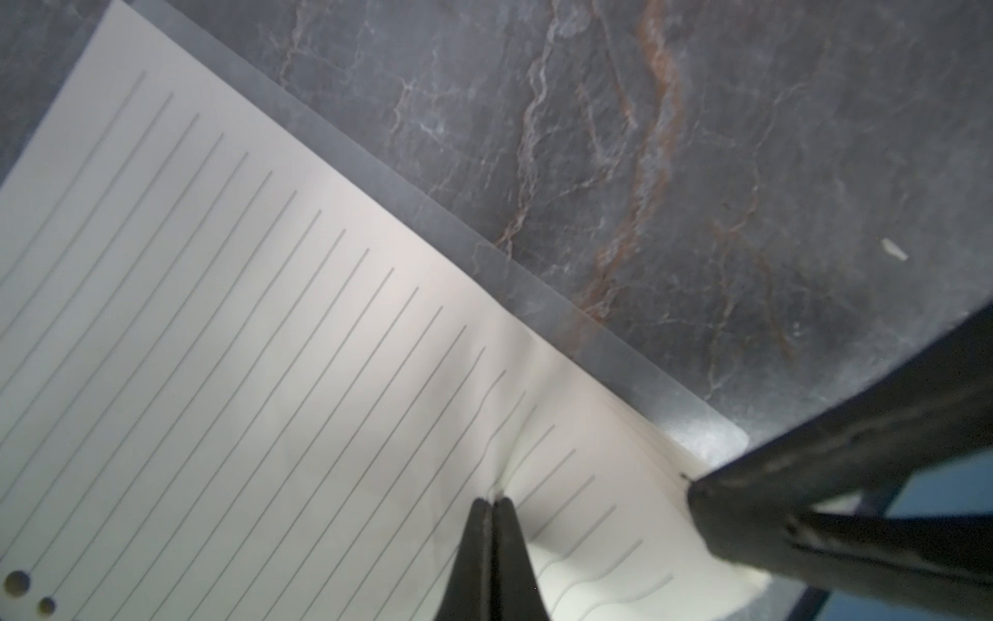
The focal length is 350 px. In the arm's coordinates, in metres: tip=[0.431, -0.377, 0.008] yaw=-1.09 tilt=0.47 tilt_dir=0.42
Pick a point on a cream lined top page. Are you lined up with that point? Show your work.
Cream lined top page: pixel (274, 393)
Where the gripper would land: (493, 502)
Error right in the image ~ -0.061 m
Error up in the image ~ 0.030 m
Image right, in the arm's axes = (cos(yaw), sin(yaw)) = (cos(-1.09), sin(-1.09)) = (0.462, -0.887)
Image up, in the arm's axes = (-sin(yaw), cos(yaw)) = (0.887, 0.462)
Move = error right * image right + error up * image up = -0.061 * (0.462, -0.887) + 0.030 * (0.887, 0.462) = (-0.002, 0.068) m
New position = tip + move = (0.431, -0.377) + (-0.002, 0.068) = (0.429, -0.309) m
Distance to move = sqrt((-0.002)**2 + 0.068**2) = 0.068 m
Lined up (within 0.02 m)? 0.068 >= 0.02, so no
